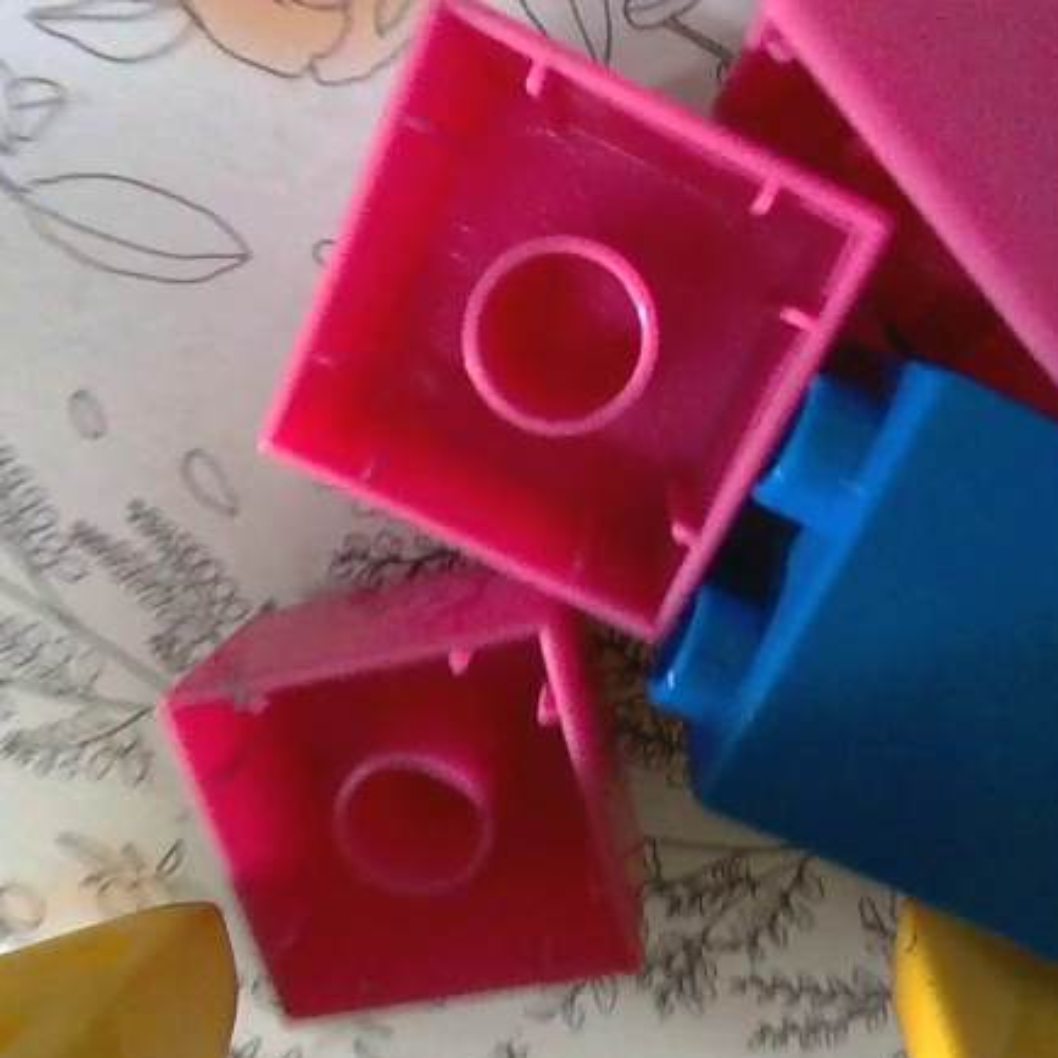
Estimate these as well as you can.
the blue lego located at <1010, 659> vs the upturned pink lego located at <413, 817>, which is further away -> The upturned pink lego, I'd say.
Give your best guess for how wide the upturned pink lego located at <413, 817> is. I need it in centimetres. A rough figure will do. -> I'd say 3cm.
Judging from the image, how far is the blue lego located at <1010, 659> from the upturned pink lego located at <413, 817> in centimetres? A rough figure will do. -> roughly 5cm
